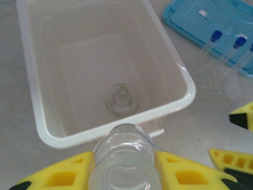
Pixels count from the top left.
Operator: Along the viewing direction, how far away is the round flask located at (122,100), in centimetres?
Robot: around 35.4 cm
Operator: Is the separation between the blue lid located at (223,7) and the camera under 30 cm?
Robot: no
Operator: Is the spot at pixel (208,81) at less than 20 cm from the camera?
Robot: no
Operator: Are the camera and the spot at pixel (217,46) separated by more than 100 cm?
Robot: no
